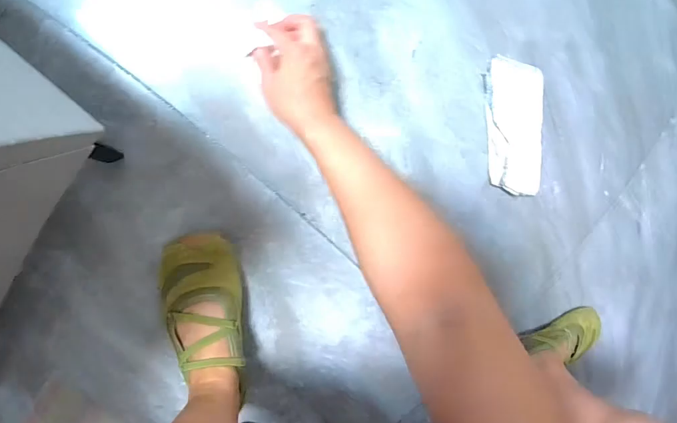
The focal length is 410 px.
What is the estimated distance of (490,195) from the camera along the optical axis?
1.672 feet

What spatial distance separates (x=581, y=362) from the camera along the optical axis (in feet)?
2.088

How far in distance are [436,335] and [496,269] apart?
0.314m

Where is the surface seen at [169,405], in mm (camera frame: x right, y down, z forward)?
(-236, 268, 491)

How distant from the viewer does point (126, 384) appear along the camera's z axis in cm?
47.7

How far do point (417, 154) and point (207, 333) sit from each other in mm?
321

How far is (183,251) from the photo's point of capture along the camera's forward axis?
0.416 m

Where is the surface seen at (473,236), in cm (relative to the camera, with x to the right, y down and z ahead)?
(17.8, 2.7, 51.9)

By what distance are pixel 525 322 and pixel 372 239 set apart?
393 millimetres

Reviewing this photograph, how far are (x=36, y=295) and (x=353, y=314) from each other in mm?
431

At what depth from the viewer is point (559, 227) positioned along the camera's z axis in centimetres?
54.6

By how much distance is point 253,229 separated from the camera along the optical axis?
1.530 feet

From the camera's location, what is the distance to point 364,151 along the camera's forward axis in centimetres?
36.2

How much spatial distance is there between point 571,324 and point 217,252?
536mm

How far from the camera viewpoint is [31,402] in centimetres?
45.9

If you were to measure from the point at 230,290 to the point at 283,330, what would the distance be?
0.344ft

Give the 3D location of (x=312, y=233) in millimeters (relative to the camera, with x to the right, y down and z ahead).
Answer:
(-30, 26, 478)

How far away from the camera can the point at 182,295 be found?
0.425m
